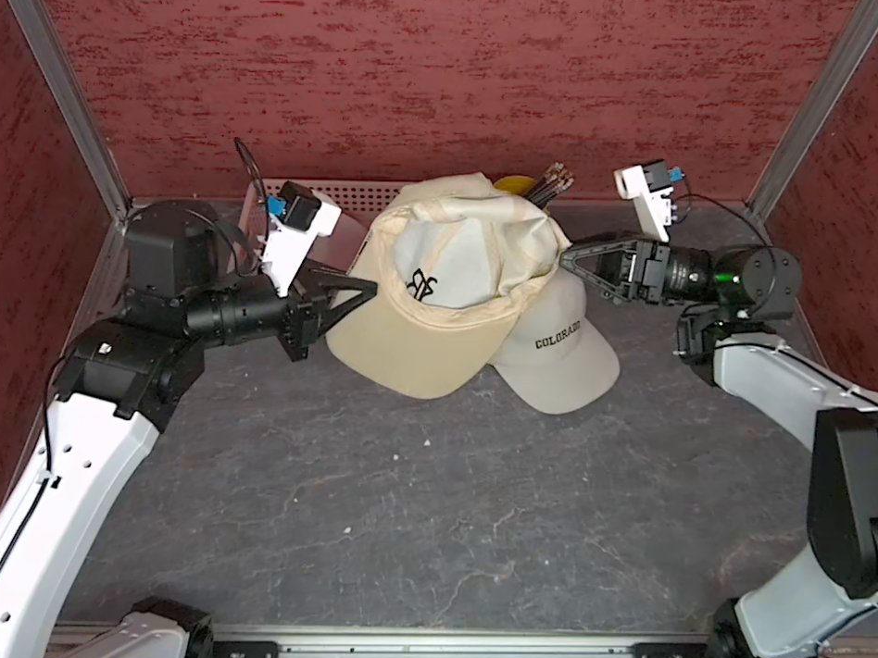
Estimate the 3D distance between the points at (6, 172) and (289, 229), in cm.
60.3
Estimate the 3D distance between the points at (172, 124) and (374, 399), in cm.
58.1
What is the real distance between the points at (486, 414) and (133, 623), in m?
0.518
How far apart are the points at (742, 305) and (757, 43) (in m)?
0.581
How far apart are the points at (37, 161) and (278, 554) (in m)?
0.677
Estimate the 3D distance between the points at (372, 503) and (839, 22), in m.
0.967
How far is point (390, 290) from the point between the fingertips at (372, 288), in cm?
2.3
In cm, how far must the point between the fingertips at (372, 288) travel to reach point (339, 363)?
9.1
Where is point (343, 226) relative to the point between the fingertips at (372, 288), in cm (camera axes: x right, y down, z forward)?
-2.1, -5.6, -7.7
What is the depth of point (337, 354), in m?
0.676
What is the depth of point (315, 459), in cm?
92.3
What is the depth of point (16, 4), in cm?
93.8
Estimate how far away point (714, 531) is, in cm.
87.3
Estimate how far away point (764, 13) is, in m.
0.979
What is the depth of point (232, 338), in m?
0.572
